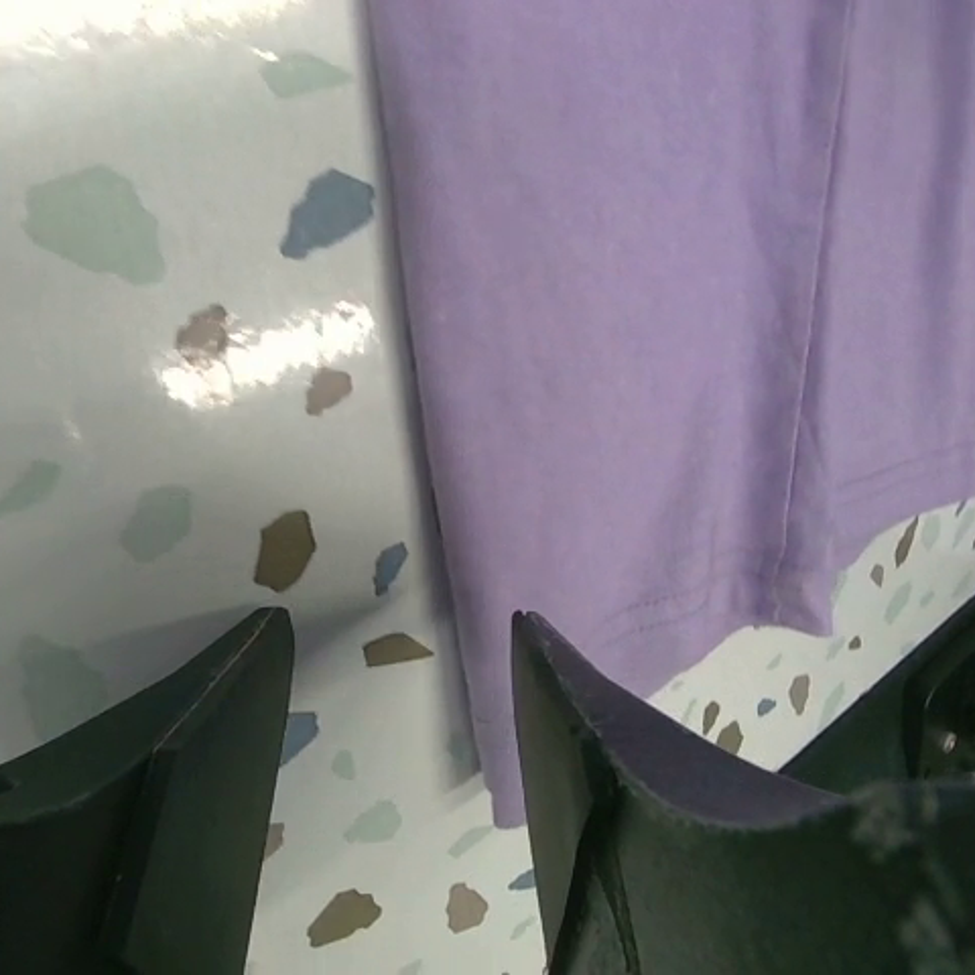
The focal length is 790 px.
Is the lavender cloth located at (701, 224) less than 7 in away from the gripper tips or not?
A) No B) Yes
B)
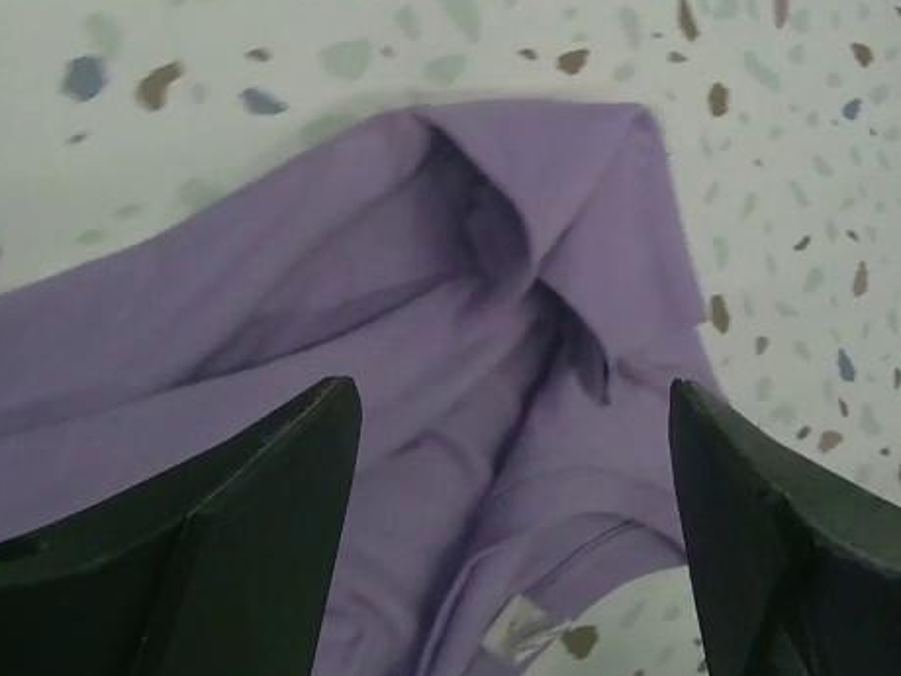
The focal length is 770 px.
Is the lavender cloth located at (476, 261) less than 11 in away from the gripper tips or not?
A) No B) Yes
B)
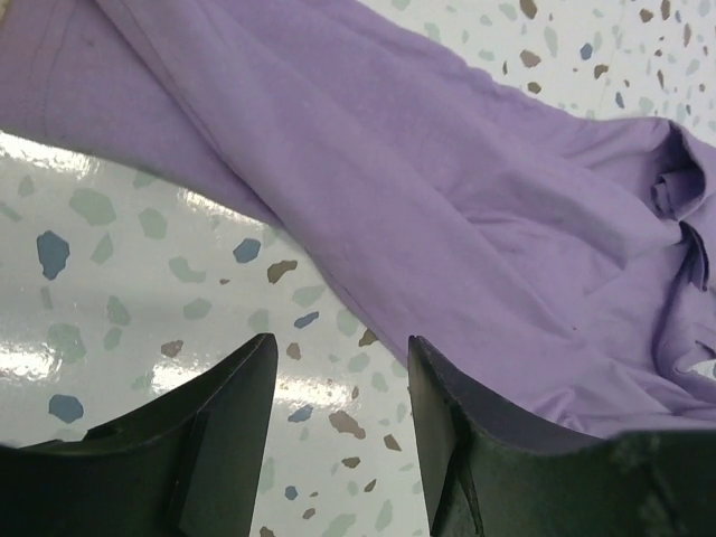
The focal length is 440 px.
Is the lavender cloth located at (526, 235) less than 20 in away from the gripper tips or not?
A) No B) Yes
B)
